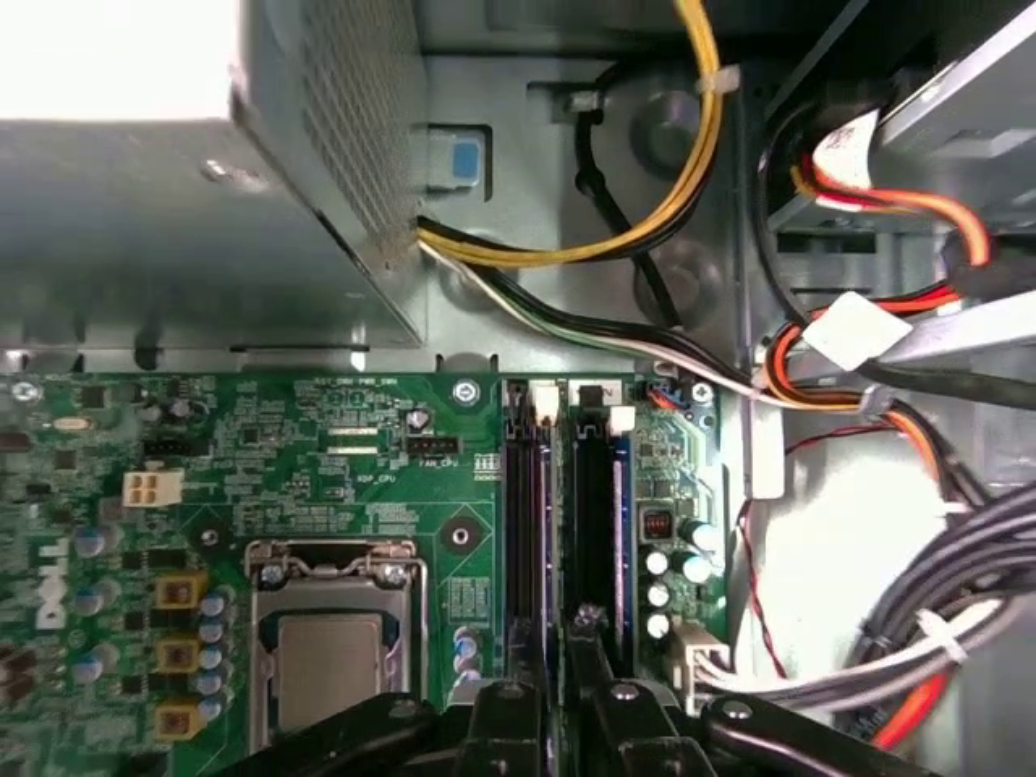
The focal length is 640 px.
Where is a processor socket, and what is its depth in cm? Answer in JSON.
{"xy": [334, 649], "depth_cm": 18.5}
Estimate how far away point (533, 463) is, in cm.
18.4
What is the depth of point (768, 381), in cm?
18.1
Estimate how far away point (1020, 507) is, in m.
0.141
